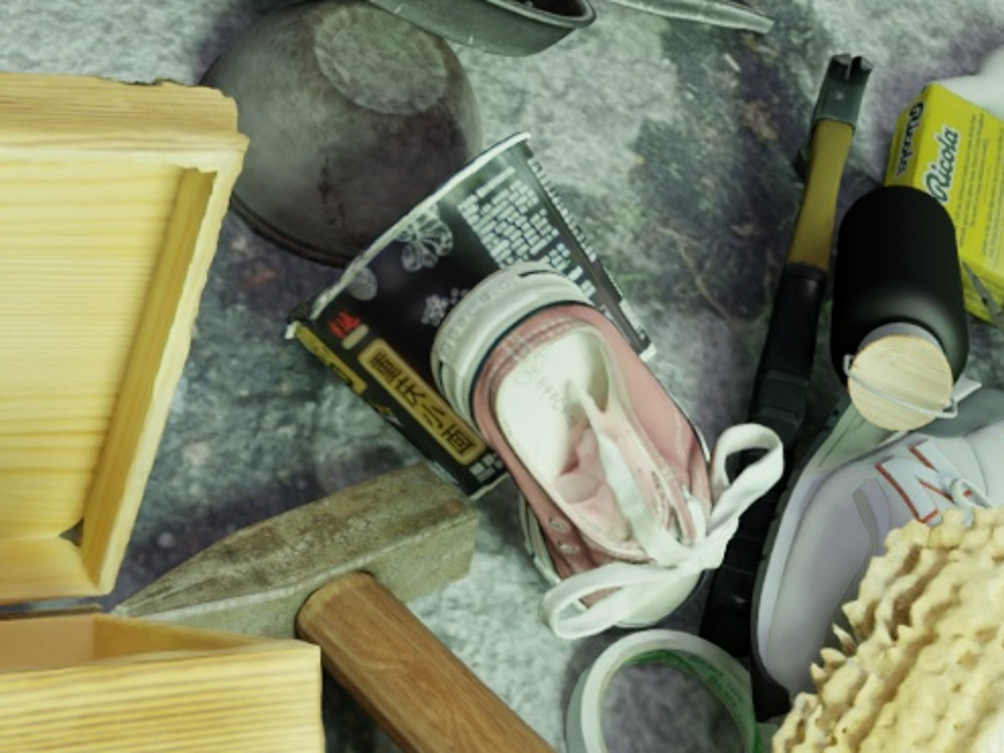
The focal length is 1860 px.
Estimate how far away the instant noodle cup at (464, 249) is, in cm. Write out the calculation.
Edges: (298, 341), (528, 136)
Physical size across the view ~ 13.2 cm
Size in pixels = sqrt((528 - 298)**2 + (341 - 136)**2) = 308 px
Distance from the camera = focal length * physical size / size in pixels = 1860 * 13.2 / 308 = 79.7 cm
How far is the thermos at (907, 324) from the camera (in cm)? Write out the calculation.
Edges: (903, 185), (903, 433)
Physical size across the view ~ 11.5 cm
Size in pixels = 433 - 185 = 248 px
Distance from the camera = focal length * physical size / size in pixels = 1860 * 11.5 / 248 = 86.2 cm
